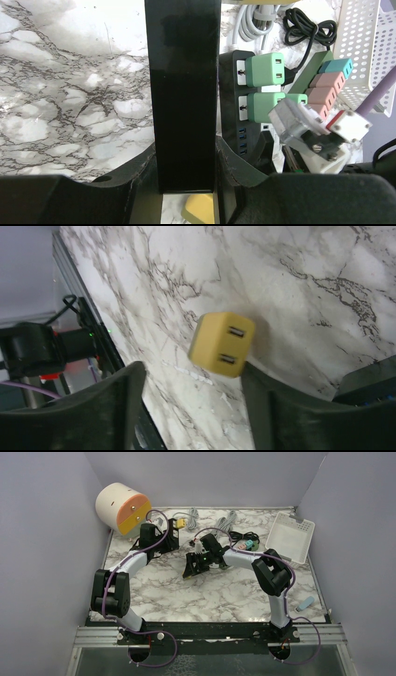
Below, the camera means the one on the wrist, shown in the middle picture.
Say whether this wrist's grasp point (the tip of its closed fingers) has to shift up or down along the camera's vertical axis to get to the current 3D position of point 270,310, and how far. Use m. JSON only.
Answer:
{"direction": "up", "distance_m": 0.039}

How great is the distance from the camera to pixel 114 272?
0.983 feet

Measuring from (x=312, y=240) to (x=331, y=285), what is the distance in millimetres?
28

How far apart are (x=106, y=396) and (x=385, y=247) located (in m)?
0.145

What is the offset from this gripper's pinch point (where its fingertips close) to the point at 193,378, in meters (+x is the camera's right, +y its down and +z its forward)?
(-0.001, 0.024, 0.073)

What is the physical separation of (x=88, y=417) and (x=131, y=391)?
0.044m

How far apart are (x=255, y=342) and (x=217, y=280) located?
59 millimetres

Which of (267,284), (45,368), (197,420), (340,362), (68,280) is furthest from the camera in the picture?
(68,280)

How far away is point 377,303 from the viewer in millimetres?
101

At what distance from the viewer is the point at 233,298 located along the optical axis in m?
0.162

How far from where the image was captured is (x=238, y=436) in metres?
0.193

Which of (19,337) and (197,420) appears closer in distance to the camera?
(197,420)

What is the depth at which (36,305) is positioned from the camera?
0.604m

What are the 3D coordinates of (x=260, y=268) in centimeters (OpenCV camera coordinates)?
(4.2, -4.9, 14.1)

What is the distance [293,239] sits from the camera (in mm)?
121

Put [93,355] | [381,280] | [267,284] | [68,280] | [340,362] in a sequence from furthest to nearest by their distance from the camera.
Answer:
[68,280], [93,355], [267,284], [340,362], [381,280]

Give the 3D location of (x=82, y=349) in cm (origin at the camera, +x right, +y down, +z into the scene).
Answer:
(-22.4, 2.0, 38.7)

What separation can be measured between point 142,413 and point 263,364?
26.9cm

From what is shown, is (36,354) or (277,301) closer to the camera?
(277,301)

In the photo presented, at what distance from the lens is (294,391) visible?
87 millimetres

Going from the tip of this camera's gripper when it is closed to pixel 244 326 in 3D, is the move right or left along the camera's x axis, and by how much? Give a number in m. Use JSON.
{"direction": "right", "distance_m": 0.033}

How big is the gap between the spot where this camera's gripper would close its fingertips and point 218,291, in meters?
0.066

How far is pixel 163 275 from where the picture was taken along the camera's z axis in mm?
219

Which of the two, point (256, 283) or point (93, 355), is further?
point (93, 355)

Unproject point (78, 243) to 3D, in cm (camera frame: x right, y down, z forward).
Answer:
(-22.9, -18.3, 38.2)

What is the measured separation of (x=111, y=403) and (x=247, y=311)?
0.112 metres

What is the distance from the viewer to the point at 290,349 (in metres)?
0.138
